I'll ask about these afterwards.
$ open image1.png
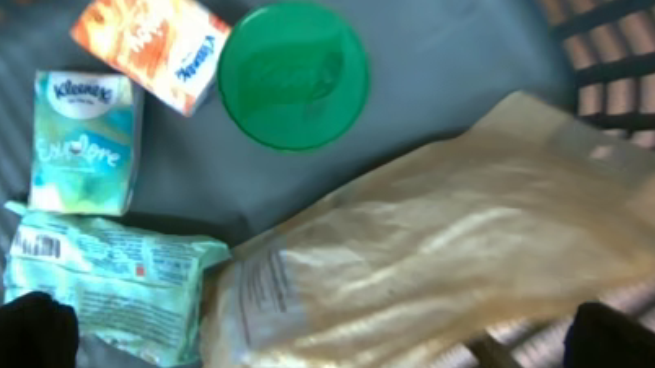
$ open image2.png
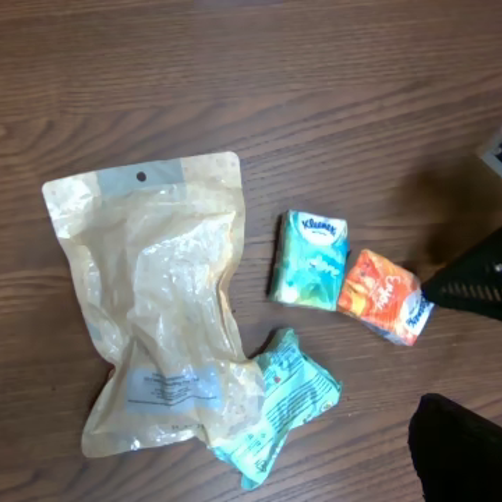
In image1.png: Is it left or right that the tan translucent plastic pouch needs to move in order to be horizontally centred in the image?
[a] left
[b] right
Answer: [a] left
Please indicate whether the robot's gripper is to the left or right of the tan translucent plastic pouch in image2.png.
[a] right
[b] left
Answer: [a] right
